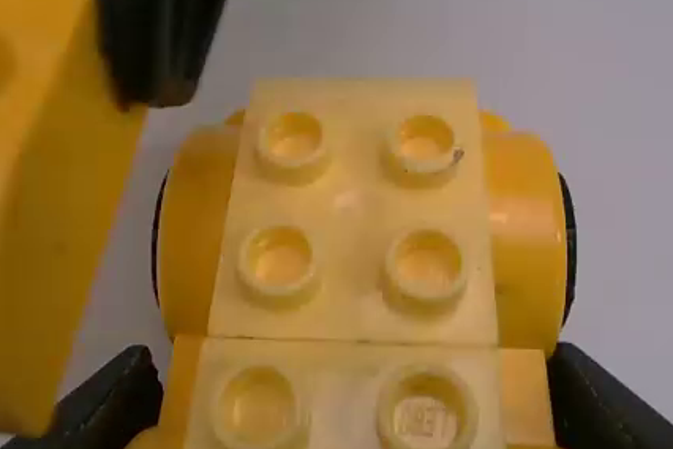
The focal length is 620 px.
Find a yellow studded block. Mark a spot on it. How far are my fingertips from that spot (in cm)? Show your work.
Where the fingertips would meet: at (342, 383), depth ≈ 9.5 cm
Yellow studded block: at (359, 236), depth ≈ 7.0 cm
Ahead = object depth - fingertip depth = 7.0 - 9.5 = -2.5 cm
Right of the fingertips ≈ 0.2 cm
Down from the fingertips ≈ -2.6 cm
Total distance = sqrt(ahead^2 + right^2 + down^2) = sqrt((-2.5)^2 + 0.2^2 + (-2.6)^2) = 3.6 cm
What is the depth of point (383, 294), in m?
0.067
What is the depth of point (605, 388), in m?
0.076
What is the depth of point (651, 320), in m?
0.107
